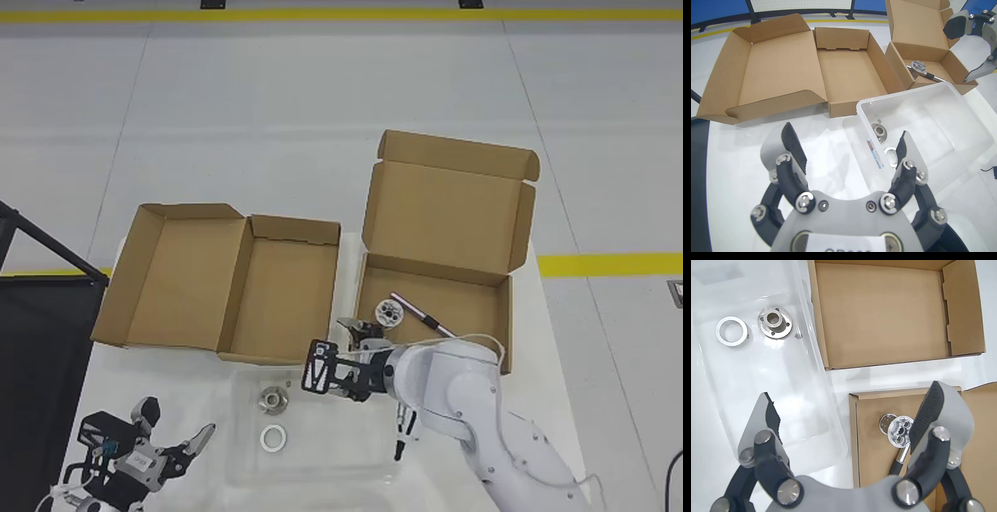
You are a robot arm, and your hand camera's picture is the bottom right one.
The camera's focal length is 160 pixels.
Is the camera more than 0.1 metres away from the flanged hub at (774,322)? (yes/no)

yes

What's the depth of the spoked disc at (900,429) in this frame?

about 27.5 centimetres

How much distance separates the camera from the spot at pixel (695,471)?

about 27.8 centimetres

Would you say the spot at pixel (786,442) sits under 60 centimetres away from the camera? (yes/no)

yes

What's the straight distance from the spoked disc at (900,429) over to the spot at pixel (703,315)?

about 38.9 centimetres

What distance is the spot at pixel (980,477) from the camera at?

about 28.5 centimetres

